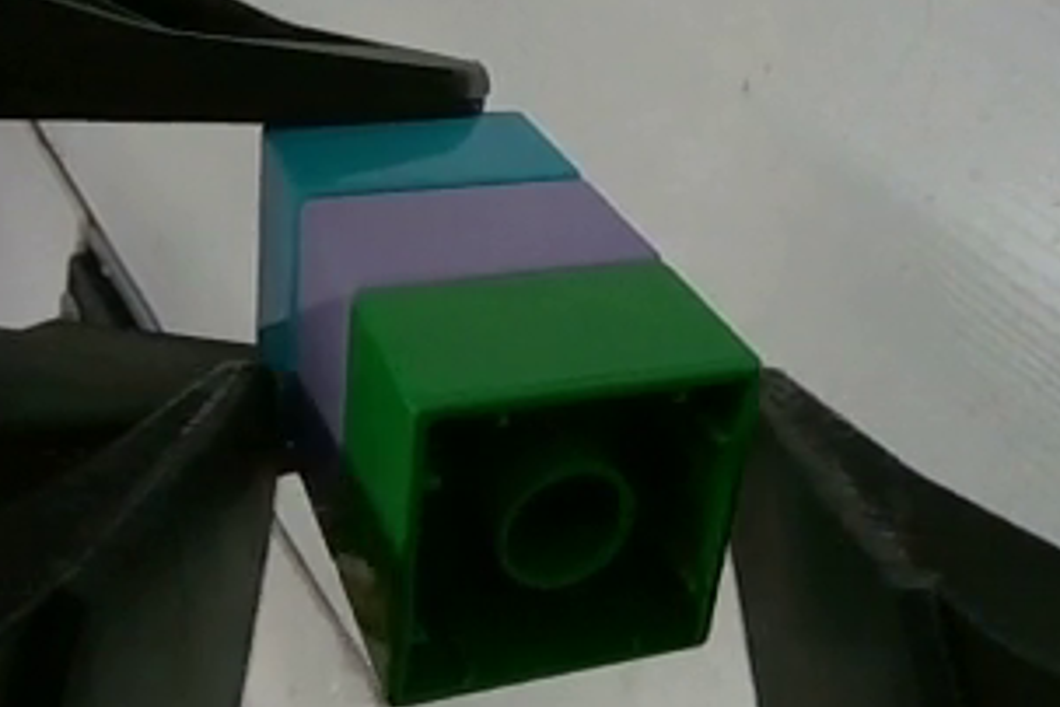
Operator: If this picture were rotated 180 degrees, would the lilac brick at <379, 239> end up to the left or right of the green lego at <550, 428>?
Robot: right
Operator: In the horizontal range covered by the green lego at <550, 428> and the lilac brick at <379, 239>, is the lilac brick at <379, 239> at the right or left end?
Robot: left
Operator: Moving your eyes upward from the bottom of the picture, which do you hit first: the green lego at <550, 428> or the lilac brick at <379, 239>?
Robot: the green lego
